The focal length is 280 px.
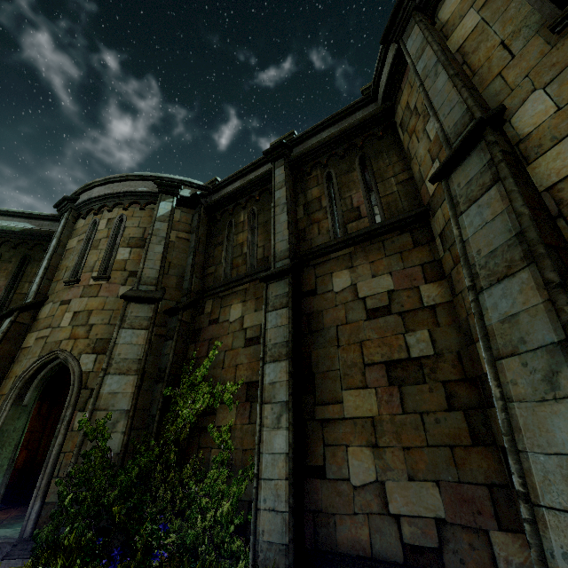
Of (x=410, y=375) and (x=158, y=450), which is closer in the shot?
(x=410, y=375)

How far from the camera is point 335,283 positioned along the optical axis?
6.38 meters

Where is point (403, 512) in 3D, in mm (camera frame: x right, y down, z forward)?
(1643, 3146, 3910)

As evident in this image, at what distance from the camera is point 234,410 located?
622 centimetres

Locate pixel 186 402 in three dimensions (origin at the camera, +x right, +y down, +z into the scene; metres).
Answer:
(-2.28, 2.78, 6.66)

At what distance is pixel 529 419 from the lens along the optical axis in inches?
99.7

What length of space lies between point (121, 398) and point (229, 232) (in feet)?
18.7

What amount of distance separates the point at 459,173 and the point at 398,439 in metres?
4.04

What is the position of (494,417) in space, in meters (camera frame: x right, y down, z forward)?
(2.82, 1.78, 3.79)

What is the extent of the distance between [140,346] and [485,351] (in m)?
7.12

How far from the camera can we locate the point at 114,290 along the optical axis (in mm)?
8461

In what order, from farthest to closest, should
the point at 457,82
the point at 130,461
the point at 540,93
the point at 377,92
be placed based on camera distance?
1. the point at 377,92
2. the point at 130,461
3. the point at 457,82
4. the point at 540,93

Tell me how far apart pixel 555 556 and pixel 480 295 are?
2.27 metres

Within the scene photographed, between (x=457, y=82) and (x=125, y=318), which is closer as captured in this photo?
(x=457, y=82)

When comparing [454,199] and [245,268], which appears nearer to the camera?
[454,199]

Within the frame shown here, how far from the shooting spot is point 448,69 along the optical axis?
4742 millimetres

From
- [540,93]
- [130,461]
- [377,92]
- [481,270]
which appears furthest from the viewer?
[377,92]

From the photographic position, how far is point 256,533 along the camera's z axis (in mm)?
4352

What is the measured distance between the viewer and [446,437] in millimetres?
4043

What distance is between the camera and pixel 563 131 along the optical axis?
3.30 meters

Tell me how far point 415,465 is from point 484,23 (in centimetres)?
699

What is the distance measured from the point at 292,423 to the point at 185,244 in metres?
7.10

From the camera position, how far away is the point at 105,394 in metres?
6.36
